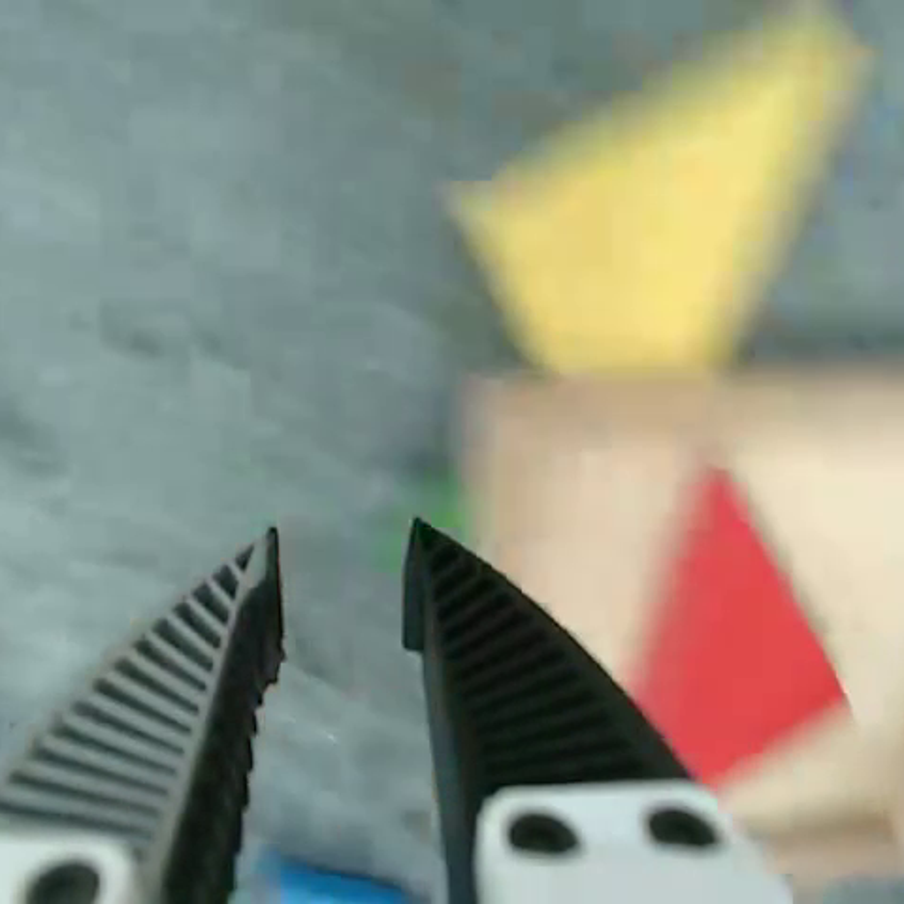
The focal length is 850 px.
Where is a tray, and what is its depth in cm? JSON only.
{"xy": [579, 471], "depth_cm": 17.5}
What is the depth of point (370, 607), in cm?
18.3
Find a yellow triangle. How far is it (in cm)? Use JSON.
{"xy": [654, 225], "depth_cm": 15.9}
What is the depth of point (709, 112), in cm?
15.4
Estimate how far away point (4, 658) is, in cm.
17.9
